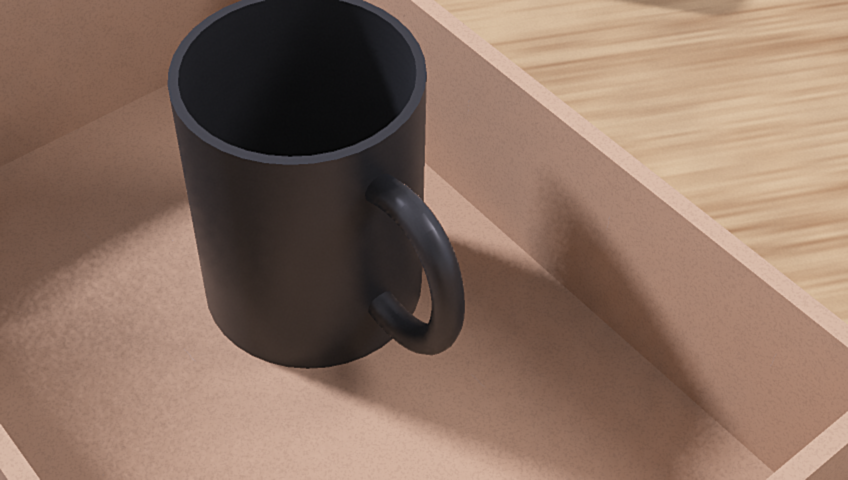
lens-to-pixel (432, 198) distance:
47.8 cm
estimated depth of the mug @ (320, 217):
37.1 cm
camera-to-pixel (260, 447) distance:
40.7 cm
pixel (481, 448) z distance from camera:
40.8 cm
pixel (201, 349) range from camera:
43.1 cm
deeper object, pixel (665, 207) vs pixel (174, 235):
Pixel (174, 235)
